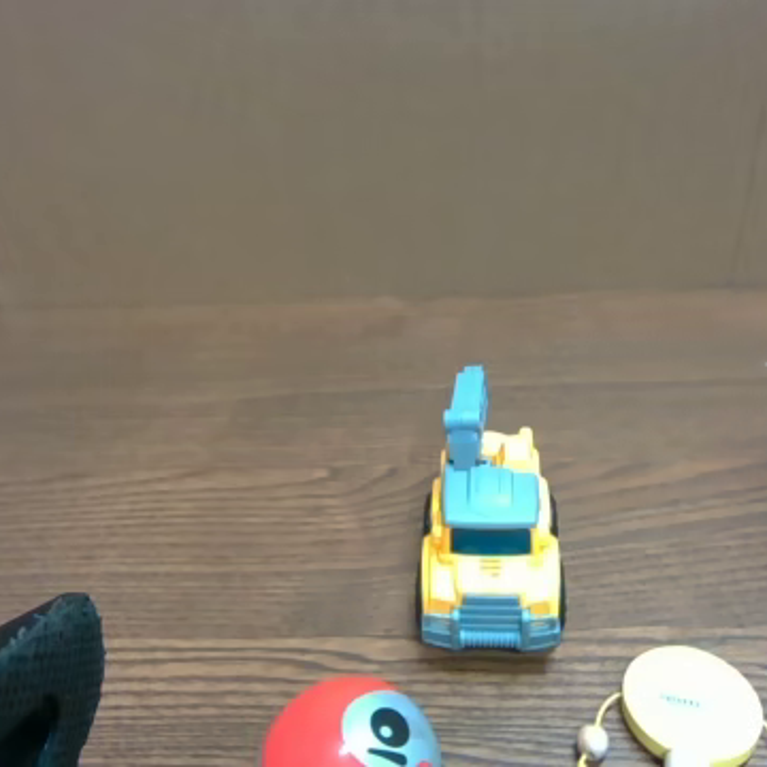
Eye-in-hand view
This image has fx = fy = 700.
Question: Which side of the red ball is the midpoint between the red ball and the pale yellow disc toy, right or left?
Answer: right

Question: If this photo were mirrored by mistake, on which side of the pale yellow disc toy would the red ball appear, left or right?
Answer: right

